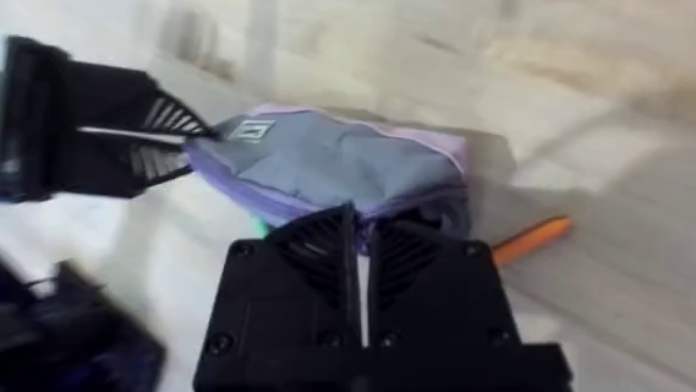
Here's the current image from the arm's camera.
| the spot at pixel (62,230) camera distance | 56 centimetres. |
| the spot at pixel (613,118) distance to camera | 27 centimetres. |
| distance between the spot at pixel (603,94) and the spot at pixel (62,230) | 60 centimetres. |
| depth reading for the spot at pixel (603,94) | 27 centimetres. |
